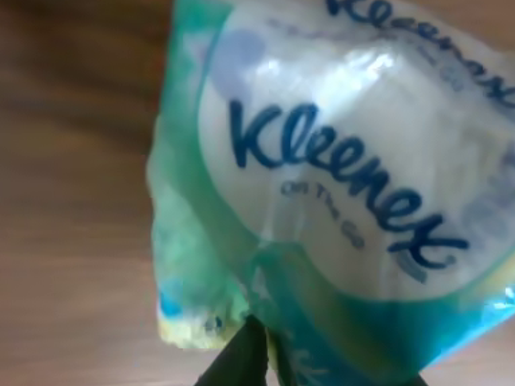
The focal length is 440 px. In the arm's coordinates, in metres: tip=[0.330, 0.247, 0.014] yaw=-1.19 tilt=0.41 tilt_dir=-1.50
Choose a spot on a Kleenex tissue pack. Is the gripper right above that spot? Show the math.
Kleenex tissue pack: pixel (385, 168)
Going straight down, the gripper lands at: (275, 275)
Gap right in the picture: about 0.008 m
Gap up in the picture: about 0.047 m
Picture right, in the arm's axes = (cos(yaw), sin(yaw)) = (cos(-1.19), sin(-1.19)) = (0.372, -0.928)
Picture up, in the arm's axes = (-sin(yaw), cos(yaw)) = (0.928, 0.372)
Move = gap right * picture right + gap up * picture up = 0.008 * (0.372, -0.928) + 0.047 * (0.928, 0.372) = (0.047, 0.010) m
Target = tip + move = (0.330, 0.247) + (0.047, 0.010) = (0.377, 0.257) m
Distance to move = sqrt(0.047^2 + 0.010^2) = 0.048 m
Lined up (within 0.02 m)? 0.048 >= 0.02, so no
